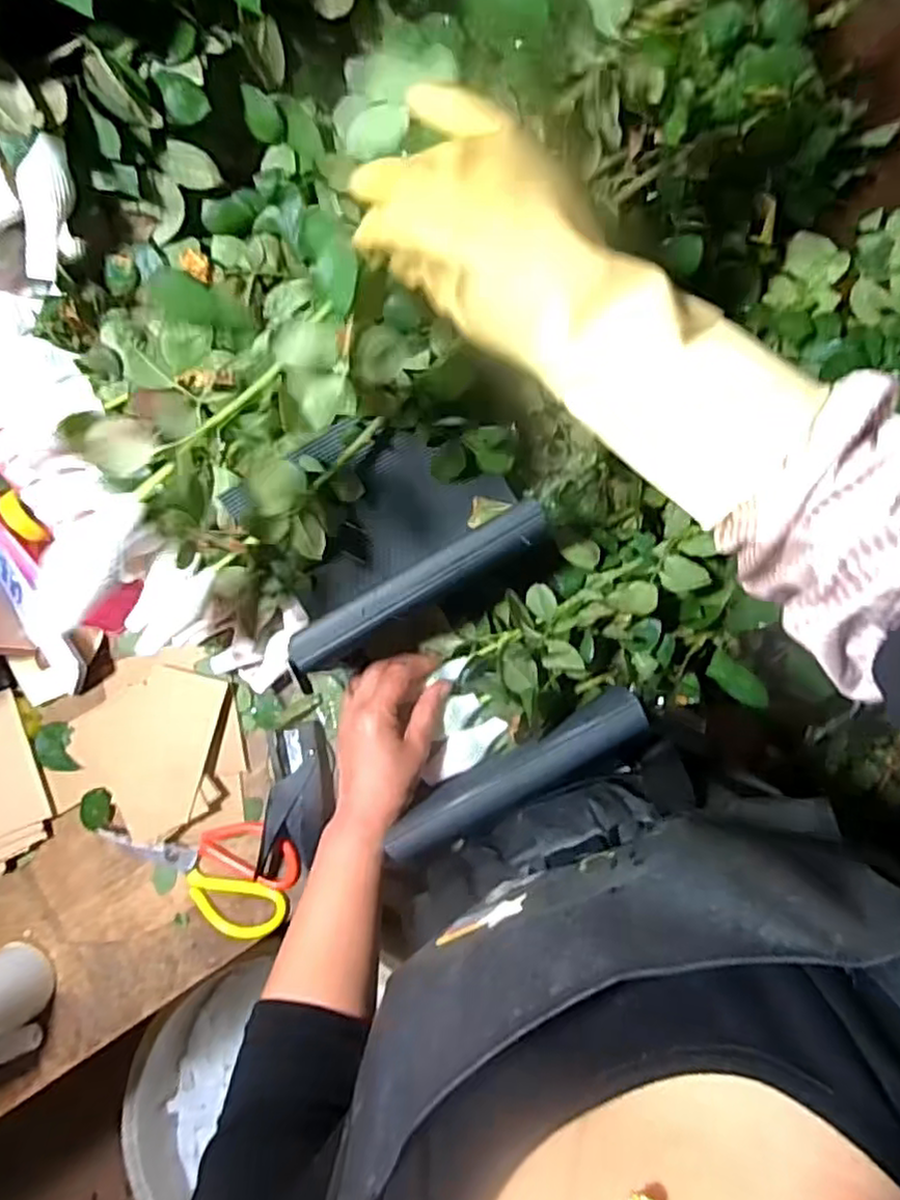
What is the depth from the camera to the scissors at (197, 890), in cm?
69.4
